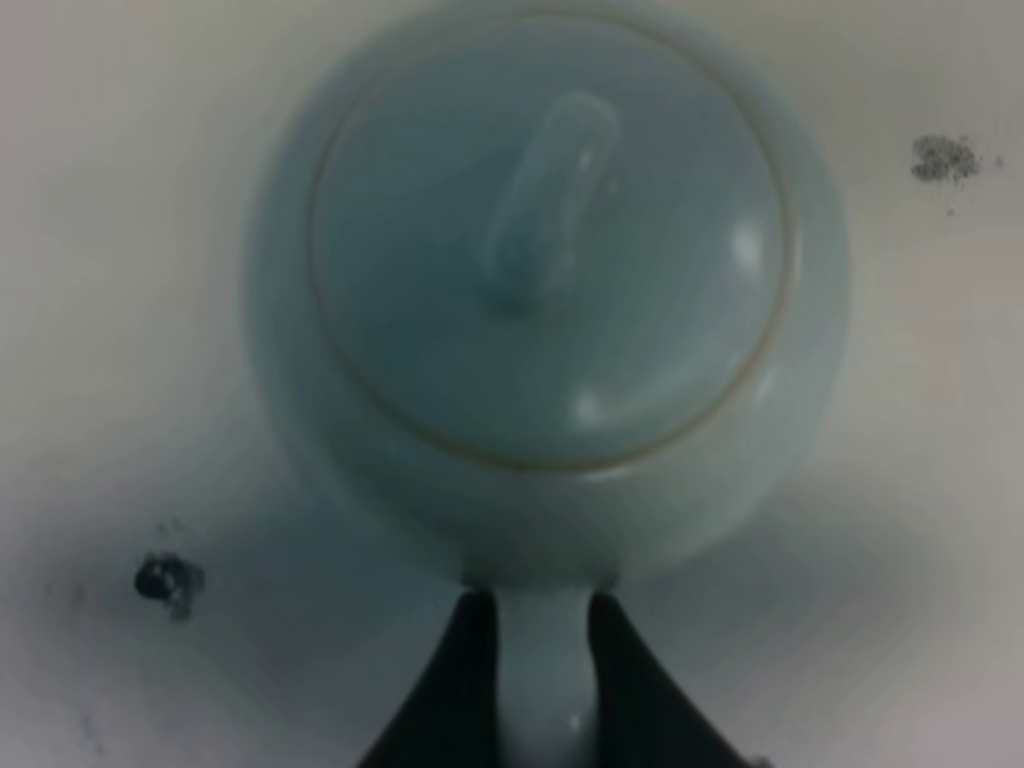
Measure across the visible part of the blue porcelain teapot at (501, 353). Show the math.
Actual size ~ 10.5 cm
Endpoints: (374, 535), (720, 44)
Size in the image = sqrt((720 - 374)**2 + (535 - 44)**2) = 601 px
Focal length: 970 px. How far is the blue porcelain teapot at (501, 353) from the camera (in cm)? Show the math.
Depth = focal length * actual size / size in the image = 970 * 10.5 / 601 = 16.9 cm
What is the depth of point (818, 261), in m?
0.173
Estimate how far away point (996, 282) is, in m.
0.174
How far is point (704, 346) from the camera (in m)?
0.167
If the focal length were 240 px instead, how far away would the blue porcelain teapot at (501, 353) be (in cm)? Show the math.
Depth = focal length * actual size / size in the image = 240 * 10.5 / 601 = 4.2 cm
